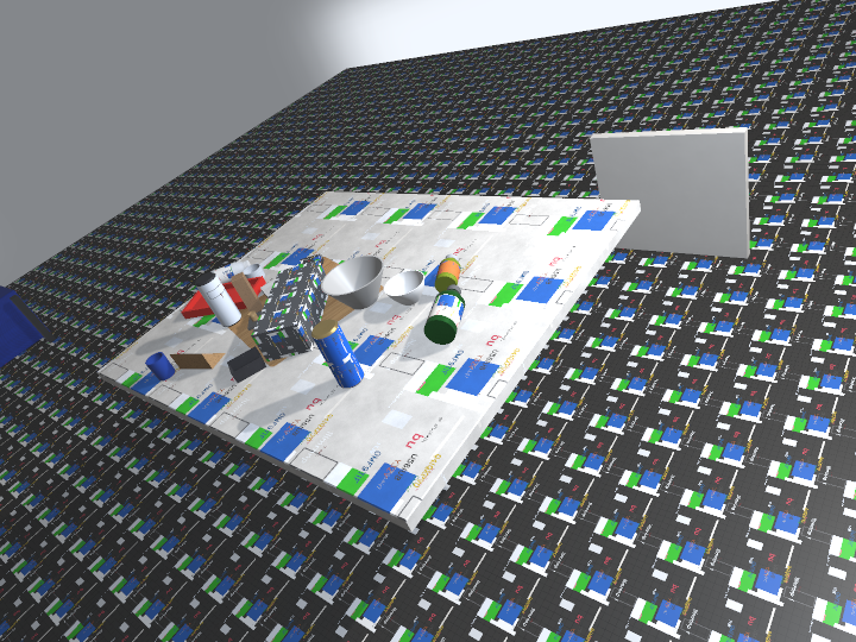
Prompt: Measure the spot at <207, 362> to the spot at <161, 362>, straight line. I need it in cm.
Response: approx. 11 cm

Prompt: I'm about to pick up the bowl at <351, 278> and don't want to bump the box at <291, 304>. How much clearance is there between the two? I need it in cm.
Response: approx. 3 cm

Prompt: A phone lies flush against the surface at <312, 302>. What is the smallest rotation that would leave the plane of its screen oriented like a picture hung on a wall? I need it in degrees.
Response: approx. 1°

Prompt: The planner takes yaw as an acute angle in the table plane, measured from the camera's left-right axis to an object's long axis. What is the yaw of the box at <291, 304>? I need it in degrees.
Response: approx. 88°

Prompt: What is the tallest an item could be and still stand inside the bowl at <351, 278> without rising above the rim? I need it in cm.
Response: approx. 7 cm

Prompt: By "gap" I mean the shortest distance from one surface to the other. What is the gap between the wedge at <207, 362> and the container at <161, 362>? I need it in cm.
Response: approx. 1 cm

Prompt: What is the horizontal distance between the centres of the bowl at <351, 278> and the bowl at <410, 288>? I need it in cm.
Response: approx. 12 cm

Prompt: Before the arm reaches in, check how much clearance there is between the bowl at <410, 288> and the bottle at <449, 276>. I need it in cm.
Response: approx. 2 cm

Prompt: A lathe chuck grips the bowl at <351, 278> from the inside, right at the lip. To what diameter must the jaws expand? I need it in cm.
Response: approx. 14 cm

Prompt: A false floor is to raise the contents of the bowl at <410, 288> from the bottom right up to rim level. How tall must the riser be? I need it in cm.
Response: approx. 4 cm

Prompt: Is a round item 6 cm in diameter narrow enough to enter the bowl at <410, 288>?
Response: yep

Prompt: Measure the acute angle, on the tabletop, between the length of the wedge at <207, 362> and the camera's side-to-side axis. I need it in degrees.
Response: approx. 20°

